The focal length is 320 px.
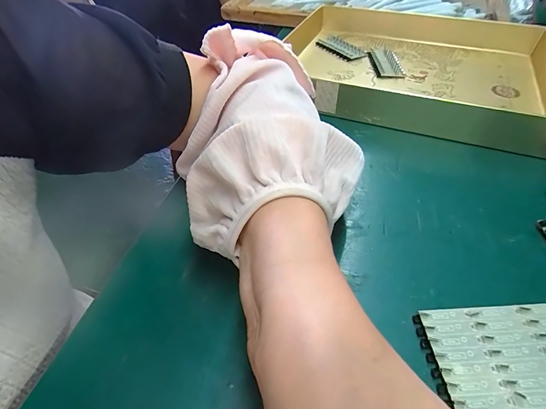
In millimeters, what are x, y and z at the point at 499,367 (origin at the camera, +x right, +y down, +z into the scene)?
(128, 92, 183)

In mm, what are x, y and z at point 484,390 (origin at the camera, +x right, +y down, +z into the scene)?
(115, 101, 176)

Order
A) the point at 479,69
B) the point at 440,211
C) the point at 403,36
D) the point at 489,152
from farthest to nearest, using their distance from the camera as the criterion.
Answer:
the point at 403,36, the point at 479,69, the point at 489,152, the point at 440,211

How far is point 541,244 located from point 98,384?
1.042ft

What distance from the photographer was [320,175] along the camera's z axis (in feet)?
0.616

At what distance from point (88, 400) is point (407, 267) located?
0.216 meters

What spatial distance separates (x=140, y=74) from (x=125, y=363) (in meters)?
0.185

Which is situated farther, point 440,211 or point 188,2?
point 188,2

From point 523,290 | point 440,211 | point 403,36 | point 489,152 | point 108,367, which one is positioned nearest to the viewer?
point 108,367

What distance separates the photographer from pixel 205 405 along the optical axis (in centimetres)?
17.8

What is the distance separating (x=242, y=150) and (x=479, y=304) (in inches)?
7.15

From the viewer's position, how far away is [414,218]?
26.7 cm

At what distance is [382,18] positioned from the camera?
1.675 feet

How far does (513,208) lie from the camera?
0.273 metres

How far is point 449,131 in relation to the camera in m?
0.334

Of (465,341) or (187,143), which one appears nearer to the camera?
(465,341)

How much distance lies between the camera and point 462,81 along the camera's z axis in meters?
0.424

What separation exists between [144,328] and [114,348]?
0.020 m

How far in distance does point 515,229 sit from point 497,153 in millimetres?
105

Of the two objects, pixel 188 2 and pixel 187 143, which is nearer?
pixel 187 143

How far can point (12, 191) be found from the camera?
0.682 feet

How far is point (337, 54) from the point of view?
0.486 metres

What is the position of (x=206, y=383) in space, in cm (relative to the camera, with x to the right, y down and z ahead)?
(-3.8, 10.3, 18.6)
